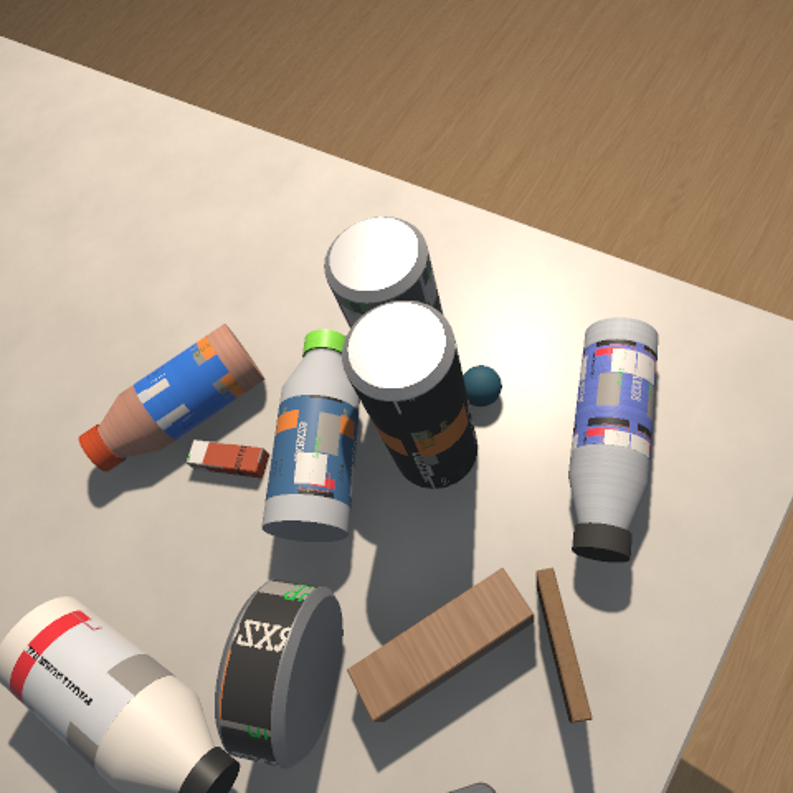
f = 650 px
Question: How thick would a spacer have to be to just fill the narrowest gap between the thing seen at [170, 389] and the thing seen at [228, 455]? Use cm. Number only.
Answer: 0.7

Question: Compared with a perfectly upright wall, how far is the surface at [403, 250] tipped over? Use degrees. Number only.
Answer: 90

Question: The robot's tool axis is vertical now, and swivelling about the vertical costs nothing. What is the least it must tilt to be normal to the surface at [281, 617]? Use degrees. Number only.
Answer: 31

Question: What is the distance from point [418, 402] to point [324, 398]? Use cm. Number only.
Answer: 11.2

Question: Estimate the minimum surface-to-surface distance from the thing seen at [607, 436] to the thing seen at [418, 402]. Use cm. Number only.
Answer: 5.5

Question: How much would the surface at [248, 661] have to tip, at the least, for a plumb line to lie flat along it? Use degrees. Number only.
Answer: 90

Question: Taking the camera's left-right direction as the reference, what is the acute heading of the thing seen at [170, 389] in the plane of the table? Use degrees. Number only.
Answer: 34

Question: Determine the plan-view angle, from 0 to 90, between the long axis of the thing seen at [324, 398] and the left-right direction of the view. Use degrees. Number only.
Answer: 87

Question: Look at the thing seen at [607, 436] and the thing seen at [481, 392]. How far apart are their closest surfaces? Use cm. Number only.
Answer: 4.7

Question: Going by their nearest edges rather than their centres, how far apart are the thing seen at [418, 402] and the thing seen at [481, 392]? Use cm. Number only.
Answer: 0.8

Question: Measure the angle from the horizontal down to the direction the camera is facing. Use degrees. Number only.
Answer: 62

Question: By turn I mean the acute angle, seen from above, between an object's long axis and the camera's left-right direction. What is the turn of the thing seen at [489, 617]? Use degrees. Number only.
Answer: 30

